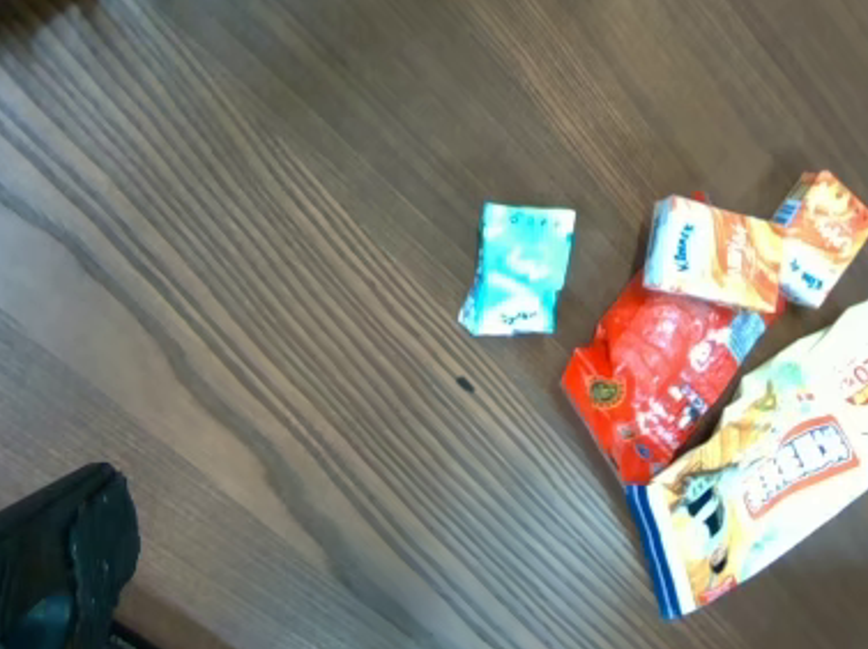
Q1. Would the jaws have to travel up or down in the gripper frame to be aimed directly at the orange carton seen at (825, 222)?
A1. Down.

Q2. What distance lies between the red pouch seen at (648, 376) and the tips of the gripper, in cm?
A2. About 34.7 cm.

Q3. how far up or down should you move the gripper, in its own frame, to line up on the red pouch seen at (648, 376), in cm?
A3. 18.7 cm down.

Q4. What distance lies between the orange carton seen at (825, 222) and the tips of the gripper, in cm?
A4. About 42.5 cm.

